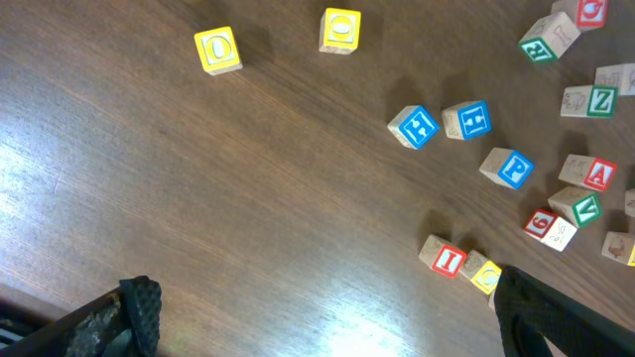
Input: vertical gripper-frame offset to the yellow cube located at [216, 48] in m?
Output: 0.053 up
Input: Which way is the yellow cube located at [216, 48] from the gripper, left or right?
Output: left
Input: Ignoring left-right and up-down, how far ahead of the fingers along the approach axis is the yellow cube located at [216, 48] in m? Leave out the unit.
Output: 0.212
